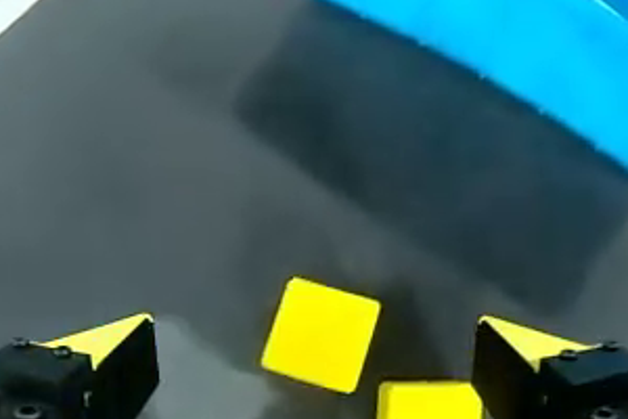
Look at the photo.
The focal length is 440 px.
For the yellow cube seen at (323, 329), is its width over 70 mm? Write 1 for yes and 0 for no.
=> 0
